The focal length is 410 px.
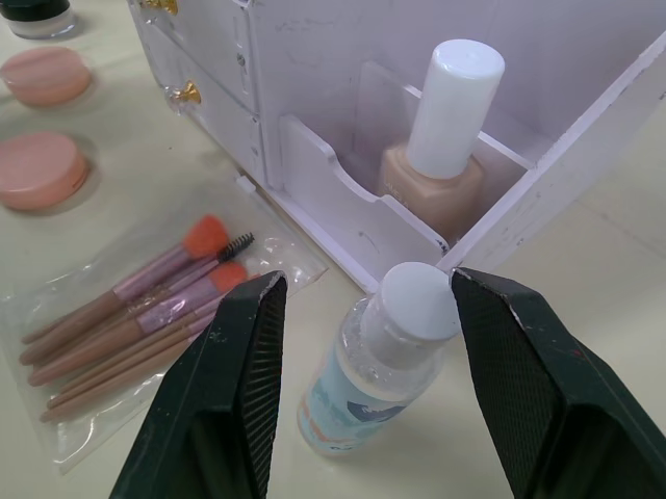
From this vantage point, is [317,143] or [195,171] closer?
[317,143]

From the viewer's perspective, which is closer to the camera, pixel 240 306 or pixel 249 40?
pixel 240 306

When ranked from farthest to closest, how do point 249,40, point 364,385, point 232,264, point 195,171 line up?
point 195,171
point 232,264
point 249,40
point 364,385

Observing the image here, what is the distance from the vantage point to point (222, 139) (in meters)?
0.258

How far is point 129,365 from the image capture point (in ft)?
0.596

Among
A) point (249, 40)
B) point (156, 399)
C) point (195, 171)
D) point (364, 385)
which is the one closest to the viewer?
point (156, 399)

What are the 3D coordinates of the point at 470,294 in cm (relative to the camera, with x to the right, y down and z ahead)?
(3.1, 1.1, 9.4)

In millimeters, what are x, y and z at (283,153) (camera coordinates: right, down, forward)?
(-26, -49, 214)

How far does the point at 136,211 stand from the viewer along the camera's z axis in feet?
0.767

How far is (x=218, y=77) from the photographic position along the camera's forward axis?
0.214 m

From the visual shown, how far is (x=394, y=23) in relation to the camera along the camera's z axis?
0.688 feet

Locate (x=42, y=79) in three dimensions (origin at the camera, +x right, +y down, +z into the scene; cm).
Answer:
(-21.2, -12.2, 29.4)

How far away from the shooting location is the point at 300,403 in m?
0.173

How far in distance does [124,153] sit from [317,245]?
14.4cm

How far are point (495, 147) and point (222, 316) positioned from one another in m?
0.146

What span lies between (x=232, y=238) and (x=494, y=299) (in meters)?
0.171

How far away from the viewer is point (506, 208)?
14.8 cm

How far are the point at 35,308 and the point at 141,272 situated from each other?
0.166 feet

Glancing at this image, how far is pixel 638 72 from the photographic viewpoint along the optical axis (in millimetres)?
142

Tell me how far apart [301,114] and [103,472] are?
0.178m

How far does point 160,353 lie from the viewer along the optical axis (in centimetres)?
18.6

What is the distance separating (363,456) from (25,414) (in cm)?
14.1
